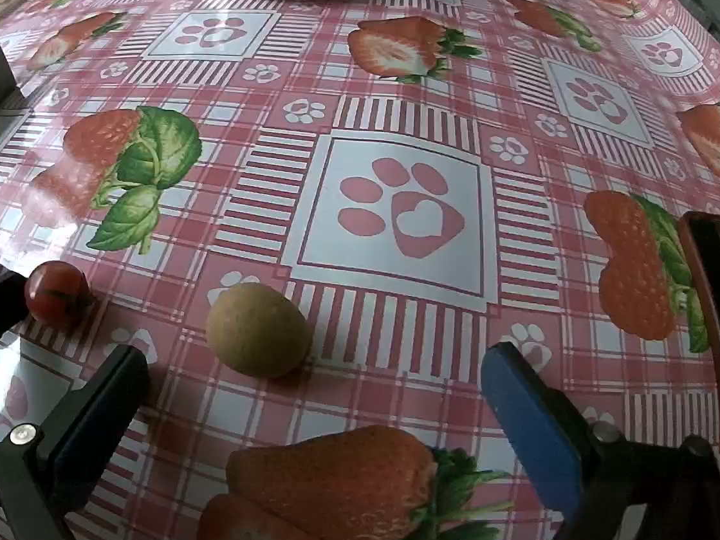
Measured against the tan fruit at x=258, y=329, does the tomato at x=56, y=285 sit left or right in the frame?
left
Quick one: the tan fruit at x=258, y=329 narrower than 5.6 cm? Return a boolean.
True
